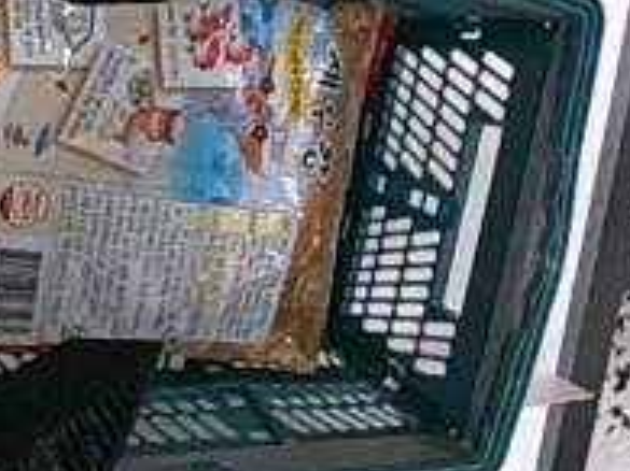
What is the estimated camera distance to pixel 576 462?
1.74 metres

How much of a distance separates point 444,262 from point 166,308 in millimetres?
128

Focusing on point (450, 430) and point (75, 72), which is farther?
point (450, 430)

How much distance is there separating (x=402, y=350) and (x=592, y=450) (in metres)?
1.61

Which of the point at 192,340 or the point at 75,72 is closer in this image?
the point at 75,72

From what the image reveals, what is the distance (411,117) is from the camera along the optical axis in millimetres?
366

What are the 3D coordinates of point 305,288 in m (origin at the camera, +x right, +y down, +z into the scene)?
(-0.003, 0.023, 0.320)

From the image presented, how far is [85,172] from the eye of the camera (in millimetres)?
267

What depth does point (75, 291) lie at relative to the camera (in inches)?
10.88

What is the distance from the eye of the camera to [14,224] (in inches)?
10.38

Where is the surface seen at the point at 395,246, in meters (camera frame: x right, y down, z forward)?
(0.044, 0.006, 0.371)

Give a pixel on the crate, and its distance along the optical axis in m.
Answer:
(531, 272), 0.271 m

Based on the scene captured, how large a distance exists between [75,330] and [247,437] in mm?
76

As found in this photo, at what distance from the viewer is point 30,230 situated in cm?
26.6

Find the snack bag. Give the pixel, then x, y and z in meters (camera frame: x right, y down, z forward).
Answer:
(92, 159), at (-0.080, -0.028, 0.267)

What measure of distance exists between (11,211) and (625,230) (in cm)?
158.3

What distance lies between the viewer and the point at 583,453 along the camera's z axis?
1.74m

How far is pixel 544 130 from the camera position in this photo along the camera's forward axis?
0.27 m

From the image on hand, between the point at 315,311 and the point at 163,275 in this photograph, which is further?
the point at 315,311
